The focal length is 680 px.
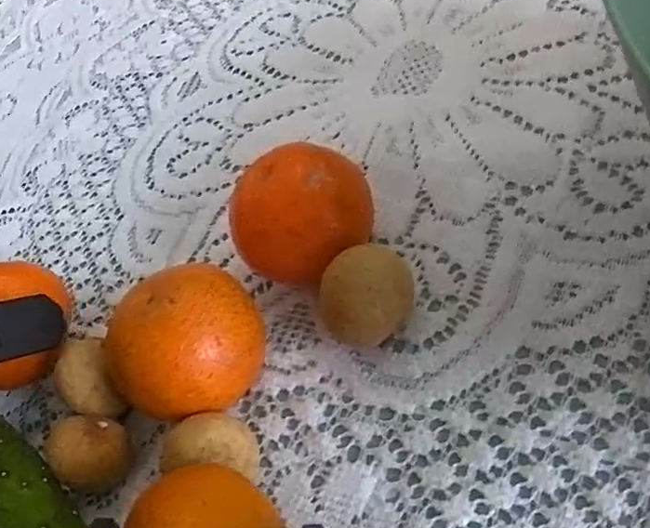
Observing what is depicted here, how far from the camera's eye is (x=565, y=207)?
0.667 feet

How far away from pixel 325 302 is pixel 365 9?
0.560 ft

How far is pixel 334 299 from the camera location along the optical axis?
0.191 m

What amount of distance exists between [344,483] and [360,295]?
0.050 meters

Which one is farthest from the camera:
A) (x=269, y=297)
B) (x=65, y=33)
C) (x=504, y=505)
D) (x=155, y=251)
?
(x=65, y=33)

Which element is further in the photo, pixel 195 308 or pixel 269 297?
pixel 269 297

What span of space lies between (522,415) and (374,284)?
0.052 meters

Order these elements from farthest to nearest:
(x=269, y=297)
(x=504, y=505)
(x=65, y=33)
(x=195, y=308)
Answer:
1. (x=65, y=33)
2. (x=269, y=297)
3. (x=195, y=308)
4. (x=504, y=505)

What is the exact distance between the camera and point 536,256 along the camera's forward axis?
197 millimetres

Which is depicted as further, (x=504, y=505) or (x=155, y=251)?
(x=155, y=251)

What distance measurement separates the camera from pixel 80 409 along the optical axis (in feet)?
0.662

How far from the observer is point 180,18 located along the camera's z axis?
37.4cm

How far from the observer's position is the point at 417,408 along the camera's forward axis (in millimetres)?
183

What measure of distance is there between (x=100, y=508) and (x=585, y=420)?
0.473 feet

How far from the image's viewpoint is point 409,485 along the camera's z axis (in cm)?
17.1

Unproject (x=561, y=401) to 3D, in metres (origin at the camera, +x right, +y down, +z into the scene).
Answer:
(0.061, 0.033, 0.170)

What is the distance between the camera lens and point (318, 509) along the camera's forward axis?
17.5 cm

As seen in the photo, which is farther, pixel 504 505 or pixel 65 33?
pixel 65 33

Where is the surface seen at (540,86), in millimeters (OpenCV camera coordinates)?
(78, -64, 237)

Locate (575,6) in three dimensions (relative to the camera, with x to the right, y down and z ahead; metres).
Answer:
(0.103, -0.106, 0.257)

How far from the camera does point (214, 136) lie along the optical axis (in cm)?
29.0

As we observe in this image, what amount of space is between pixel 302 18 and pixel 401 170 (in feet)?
0.417

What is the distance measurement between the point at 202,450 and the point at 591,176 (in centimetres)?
14.3
